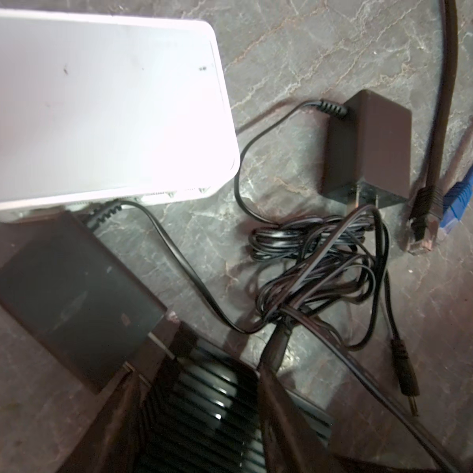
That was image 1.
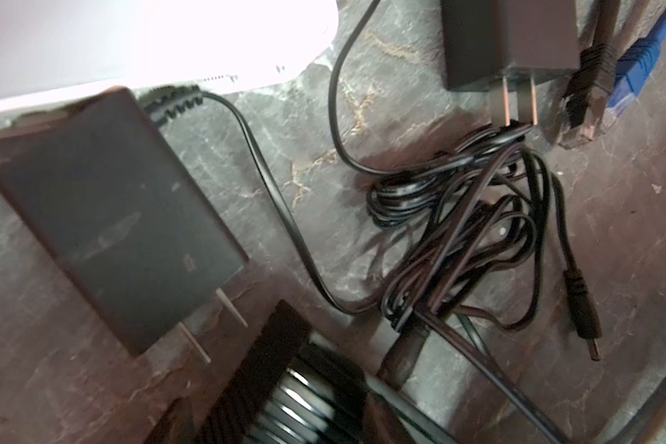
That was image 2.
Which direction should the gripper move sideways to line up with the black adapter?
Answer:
Left.
